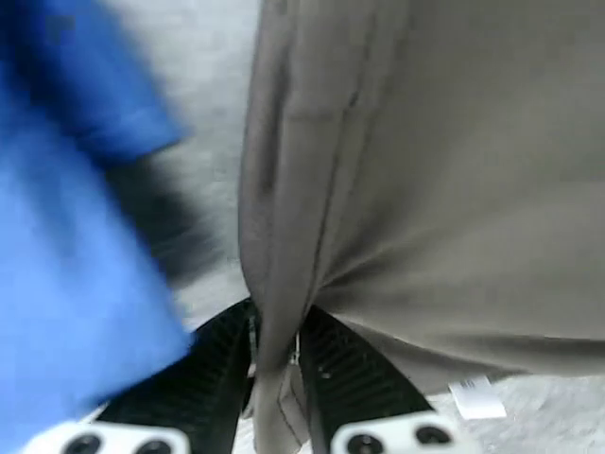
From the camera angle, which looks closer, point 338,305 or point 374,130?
point 374,130

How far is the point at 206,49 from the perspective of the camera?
8.6cm

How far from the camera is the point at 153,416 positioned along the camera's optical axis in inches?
3.16

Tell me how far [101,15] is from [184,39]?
1.5cm

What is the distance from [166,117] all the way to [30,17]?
29mm

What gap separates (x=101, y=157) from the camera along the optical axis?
9.8 centimetres

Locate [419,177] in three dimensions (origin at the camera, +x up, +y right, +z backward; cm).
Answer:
(1.3, 3.5, -12.0)

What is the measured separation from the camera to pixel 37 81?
8.6cm

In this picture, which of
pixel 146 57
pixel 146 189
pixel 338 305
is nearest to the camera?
pixel 146 57

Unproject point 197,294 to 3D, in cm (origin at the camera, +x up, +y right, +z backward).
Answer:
(-2.2, -2.9, -13.2)

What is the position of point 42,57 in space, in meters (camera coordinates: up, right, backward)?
(0.032, -0.048, -0.083)

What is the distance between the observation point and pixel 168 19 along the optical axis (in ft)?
0.267

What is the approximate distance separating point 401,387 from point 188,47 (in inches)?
3.15

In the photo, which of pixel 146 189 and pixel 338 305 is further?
pixel 338 305

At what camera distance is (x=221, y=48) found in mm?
86

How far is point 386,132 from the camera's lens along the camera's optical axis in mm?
109

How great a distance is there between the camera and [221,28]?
0.275 ft

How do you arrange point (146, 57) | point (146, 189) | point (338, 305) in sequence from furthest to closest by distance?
point (338, 305)
point (146, 189)
point (146, 57)

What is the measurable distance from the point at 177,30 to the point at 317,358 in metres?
0.074

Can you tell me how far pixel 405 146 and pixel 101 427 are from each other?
9.2 centimetres

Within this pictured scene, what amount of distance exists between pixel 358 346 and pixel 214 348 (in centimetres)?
3.4

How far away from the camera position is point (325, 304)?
0.474 feet
